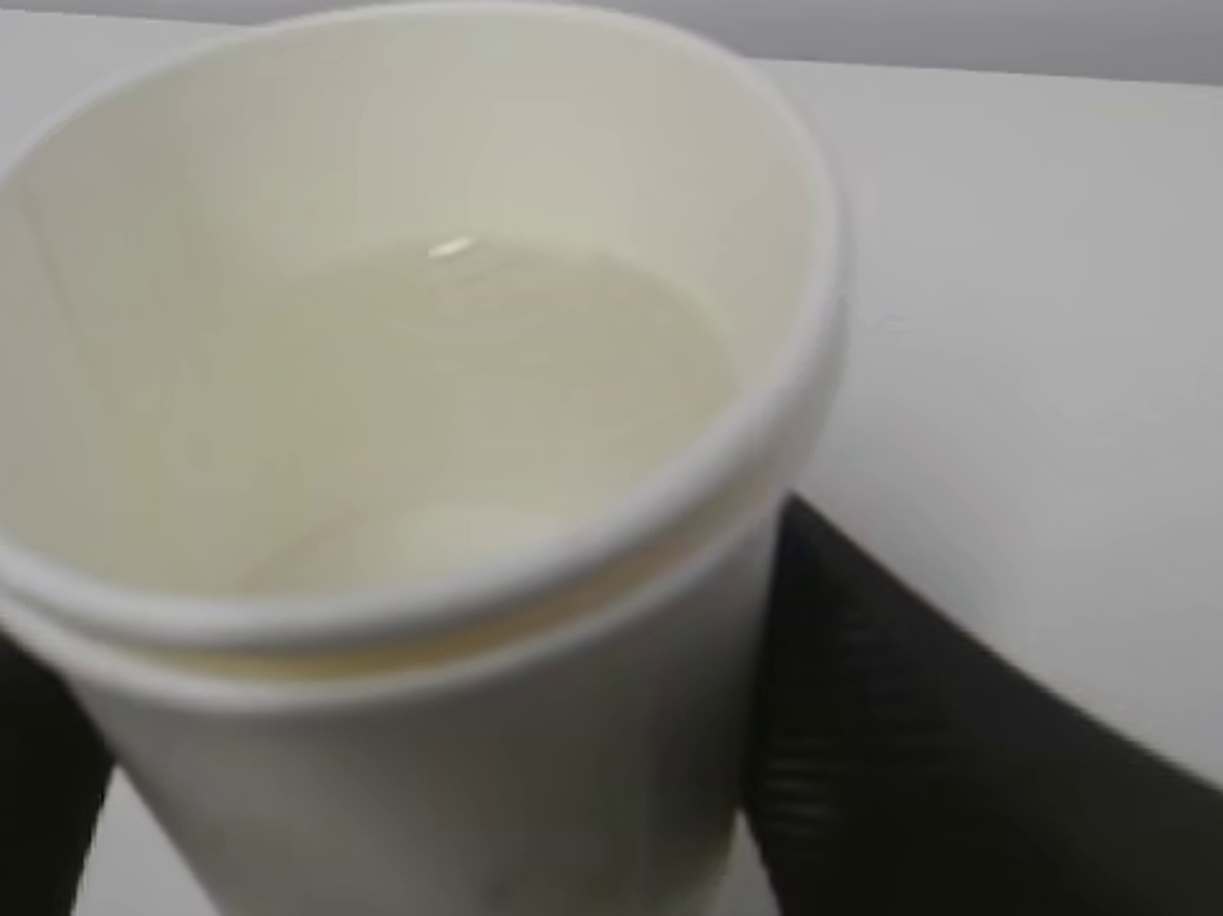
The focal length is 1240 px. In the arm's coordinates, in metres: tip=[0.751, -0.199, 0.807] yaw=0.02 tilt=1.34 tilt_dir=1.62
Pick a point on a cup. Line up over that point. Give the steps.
Cup: at (470, 759)
Spot straight below the gripper: (475, 809)
Offset right in the picture ~ 0.005 m
Offset up in the picture ~ -0.038 m, after correcting for the viewing angle (in raw pixels, the point is above the landing spot)
Picture right, in the arm's axes = (cos(yaw), sin(yaw)) = (cos(0.02), sin(0.02)) = (1.000, 0.020)
Picture up, in the arm's axes = (-sin(yaw), cos(yaw)) = (-0.020, 1.000)
Move = offset right * picture right + offset up * picture up = 0.005 * (1.000, 0.020) + (-0.038) * (-0.020, 1.000) = (0.006, -0.038) m
Goal = tip + move = (0.751, -0.199) + (0.006, -0.038) = (0.757, -0.237) m
Distance to move = sqrt(0.006**2 + (-0.038)**2) = 0.038 m
Lined up before the move (within 0.02 m)? 0.038 >= 0.02, so no
